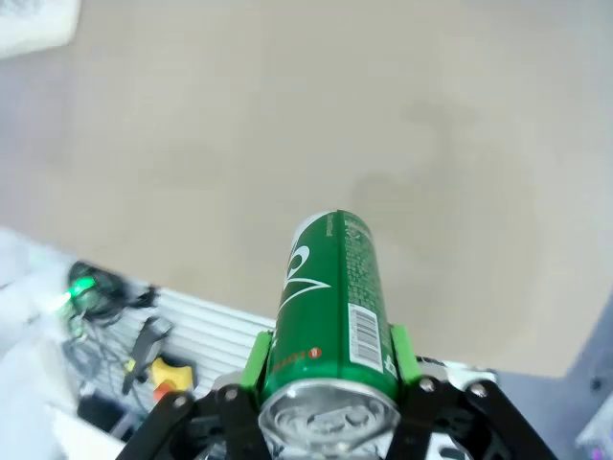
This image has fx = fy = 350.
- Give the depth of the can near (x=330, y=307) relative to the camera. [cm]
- 11.6 cm.
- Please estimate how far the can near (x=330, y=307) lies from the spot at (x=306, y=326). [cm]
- 1.1 cm.
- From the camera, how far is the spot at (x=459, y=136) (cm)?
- 32.2 cm.
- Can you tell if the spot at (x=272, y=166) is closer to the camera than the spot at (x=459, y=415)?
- No.
